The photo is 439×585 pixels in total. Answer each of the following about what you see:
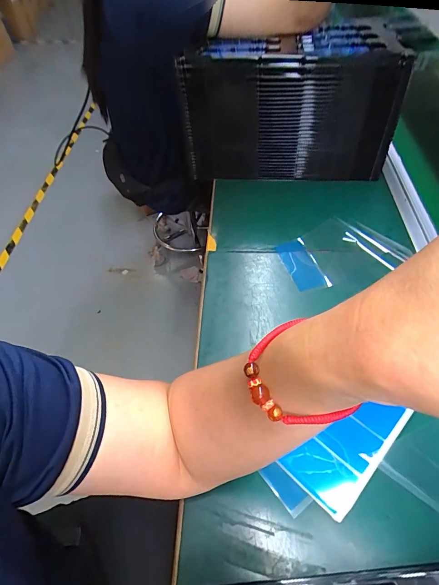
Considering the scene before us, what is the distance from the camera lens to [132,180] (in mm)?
1033

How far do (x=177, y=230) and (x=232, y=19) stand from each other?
2.984 ft

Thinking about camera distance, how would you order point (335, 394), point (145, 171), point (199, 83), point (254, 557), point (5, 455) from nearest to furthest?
point (335, 394)
point (5, 455)
point (254, 557)
point (199, 83)
point (145, 171)

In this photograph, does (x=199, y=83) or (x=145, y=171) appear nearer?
(x=199, y=83)

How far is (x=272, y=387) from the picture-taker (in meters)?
0.172

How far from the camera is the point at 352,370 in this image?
12.3 cm

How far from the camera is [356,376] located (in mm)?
122

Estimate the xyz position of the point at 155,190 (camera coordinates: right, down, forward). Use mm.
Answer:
(-183, -293, 975)

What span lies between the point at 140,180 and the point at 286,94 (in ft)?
2.082

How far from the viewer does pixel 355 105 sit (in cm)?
51.1

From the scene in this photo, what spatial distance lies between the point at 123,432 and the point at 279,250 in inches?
13.79

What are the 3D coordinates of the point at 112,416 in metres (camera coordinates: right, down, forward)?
(-0.075, 0.087, 0.240)

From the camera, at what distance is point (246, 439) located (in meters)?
0.213

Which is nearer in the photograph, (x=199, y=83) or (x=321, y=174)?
(x=199, y=83)

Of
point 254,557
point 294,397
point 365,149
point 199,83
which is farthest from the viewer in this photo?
point 365,149

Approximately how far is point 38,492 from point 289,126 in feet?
1.837

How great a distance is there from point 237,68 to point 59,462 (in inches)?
20.33

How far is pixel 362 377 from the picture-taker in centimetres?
12.0

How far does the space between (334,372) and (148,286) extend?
1396 millimetres

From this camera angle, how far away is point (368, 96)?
496 millimetres

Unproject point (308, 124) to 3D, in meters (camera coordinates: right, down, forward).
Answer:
(0.142, -0.268, 0.542)

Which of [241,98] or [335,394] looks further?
[241,98]

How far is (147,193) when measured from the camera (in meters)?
1.009
